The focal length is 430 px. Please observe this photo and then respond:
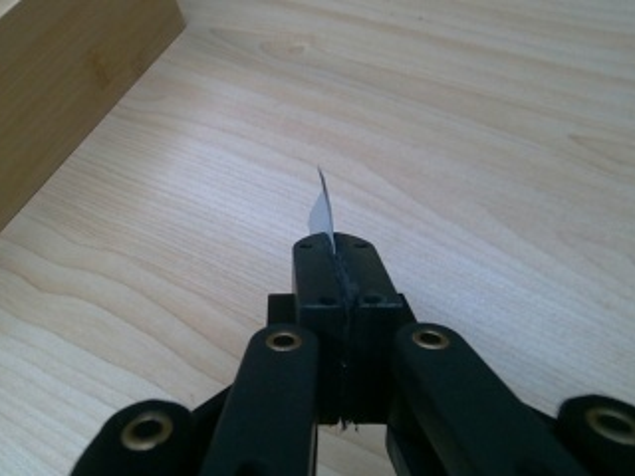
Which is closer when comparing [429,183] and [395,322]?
[395,322]

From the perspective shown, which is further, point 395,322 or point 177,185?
point 177,185

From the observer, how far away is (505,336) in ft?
0.58

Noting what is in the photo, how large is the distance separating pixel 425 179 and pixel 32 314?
197 mm

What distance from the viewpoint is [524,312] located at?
7.09 inches

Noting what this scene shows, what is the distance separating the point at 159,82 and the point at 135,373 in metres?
0.17

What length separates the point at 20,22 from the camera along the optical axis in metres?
0.19

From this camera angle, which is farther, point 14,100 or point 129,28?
point 129,28

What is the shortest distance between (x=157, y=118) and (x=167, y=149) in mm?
26

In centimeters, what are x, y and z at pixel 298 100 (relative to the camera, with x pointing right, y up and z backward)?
(-1.1, 7.8, -24.2)

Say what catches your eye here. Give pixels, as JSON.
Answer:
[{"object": "packet", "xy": [322, 211]}]

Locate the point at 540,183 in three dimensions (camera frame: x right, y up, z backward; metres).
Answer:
(0.104, 0.025, -0.207)

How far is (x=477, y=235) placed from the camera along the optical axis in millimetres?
197

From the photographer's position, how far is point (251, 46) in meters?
0.27

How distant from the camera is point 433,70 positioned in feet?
0.80

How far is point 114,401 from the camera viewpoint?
0.572 ft

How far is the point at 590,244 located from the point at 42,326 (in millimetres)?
247

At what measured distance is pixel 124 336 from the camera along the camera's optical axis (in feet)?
0.61
